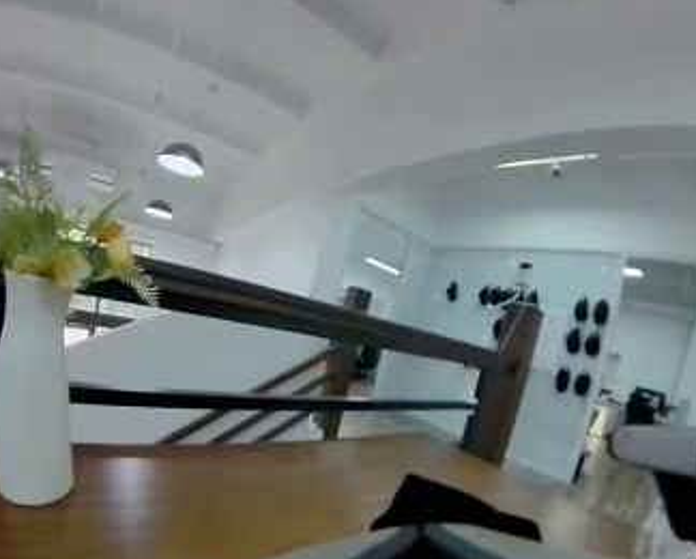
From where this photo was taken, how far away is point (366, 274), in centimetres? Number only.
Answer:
424.1
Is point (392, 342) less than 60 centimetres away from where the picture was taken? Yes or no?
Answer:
no
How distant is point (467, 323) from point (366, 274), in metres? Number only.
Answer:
1.426
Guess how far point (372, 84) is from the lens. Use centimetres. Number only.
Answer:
327.7
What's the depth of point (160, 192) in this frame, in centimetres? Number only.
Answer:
540.5
